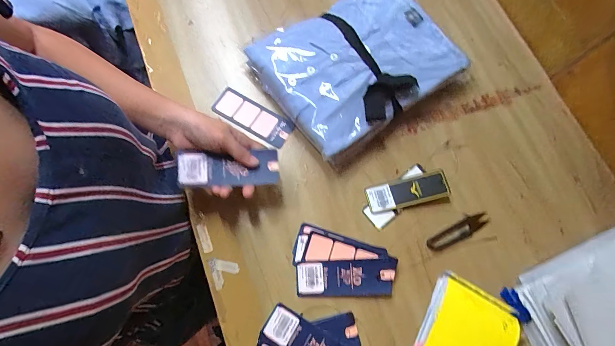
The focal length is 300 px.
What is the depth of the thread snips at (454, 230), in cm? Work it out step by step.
Edges: (429, 248), (486, 214)
Real size ≈ 9.3 cm
Size in the image = √((486 - 429)² + (248 - 214)²) = 66 px
Distance from the camera = focal length × real size / size in the image = 300 × 9.3 / 66 = 42.3 cm
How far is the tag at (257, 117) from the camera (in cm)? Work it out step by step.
Edges: (218, 97), (287, 138)
Real size ≈ 12.0 cm
Size in the image = √((287 - 218)² + (138 - 97)²) = 80 px
Distance from the camera = focal length × real size / size in the image = 300 × 12.0 / 80 = 45.0 cm
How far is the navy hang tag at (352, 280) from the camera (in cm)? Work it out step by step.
Edges: (296, 281), (395, 277)
Real size ≈ 12.6 cm
Size in the image = √((395 - 296)² + (281 - 277)²) = 99 px
Distance from the camera = focal length × real size / size in the image = 300 × 12.6 / 99 = 38.2 cm
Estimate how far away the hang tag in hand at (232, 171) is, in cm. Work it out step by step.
Edges: (177, 169), (277, 166)
Real size ≈ 12.2 cm
Size in the image = √((277 - 177)² + (169 - 166)²) = 100 px
Distance from the camera = focal length × real size / size in the image = 300 × 12.2 / 100 = 36.6 cm
